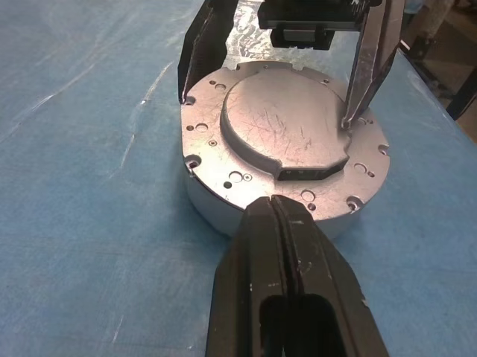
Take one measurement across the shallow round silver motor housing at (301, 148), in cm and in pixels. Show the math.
Physical size ~ 9.1 cm
Opposite edges: (182, 146), (386, 151)
Size in the image = sqrt((386 - 182)**2 + (151 - 146)**2) = 204 px
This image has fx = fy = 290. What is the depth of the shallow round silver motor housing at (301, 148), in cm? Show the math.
Depth = focal length * physical size / size in the image = 290 * 9.1 / 204 = 12.9 cm
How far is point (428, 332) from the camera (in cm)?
10.9
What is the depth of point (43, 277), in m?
0.114
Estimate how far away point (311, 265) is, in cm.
6.3
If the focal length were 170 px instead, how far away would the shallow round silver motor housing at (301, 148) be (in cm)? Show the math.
Depth = focal length * physical size / size in the image = 170 * 9.1 / 204 = 7.6 cm
